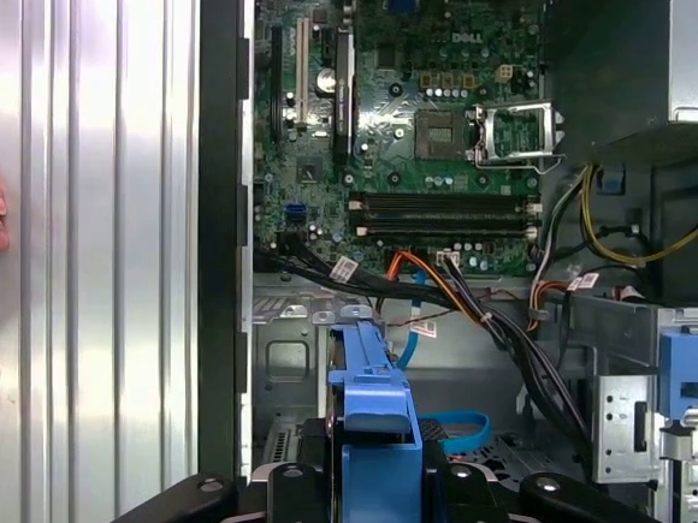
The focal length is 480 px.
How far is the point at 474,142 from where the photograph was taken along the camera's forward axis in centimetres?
41.1

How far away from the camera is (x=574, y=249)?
42.3 cm

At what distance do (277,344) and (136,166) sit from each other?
19.9 centimetres

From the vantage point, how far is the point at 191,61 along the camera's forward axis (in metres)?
0.41

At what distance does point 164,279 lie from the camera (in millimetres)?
414

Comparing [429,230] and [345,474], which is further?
[429,230]

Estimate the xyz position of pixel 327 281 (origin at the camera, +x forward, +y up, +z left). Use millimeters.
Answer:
(345, -15, 15)

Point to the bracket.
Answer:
(376,415)

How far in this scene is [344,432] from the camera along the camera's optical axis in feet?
0.45

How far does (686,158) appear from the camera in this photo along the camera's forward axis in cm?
37.3

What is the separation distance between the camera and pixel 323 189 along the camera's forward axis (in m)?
0.40

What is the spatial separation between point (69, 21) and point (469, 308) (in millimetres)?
419

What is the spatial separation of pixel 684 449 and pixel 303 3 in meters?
0.42

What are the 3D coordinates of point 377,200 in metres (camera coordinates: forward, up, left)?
(0.400, 0.051, -0.023)

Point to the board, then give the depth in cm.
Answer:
[413, 119], 40.8 cm

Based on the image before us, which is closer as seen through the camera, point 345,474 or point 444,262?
point 345,474

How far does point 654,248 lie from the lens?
1.396ft

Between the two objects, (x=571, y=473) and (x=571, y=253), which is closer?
(x=571, y=473)

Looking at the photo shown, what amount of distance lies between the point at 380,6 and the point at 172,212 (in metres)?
0.25
